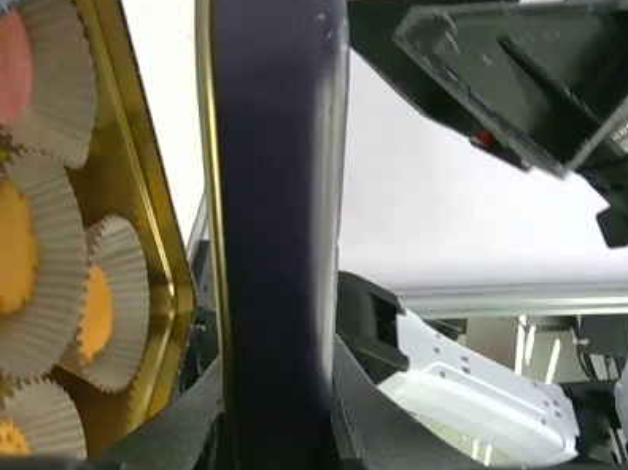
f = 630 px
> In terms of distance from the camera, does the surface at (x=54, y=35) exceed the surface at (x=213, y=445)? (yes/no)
Yes.
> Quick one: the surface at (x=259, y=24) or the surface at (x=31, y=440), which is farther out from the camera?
The surface at (x=31, y=440).
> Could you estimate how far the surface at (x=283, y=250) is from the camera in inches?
2.9 inches.
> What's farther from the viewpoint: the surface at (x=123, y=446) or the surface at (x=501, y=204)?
The surface at (x=501, y=204).
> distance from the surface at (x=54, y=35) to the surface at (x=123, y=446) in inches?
7.7 inches.
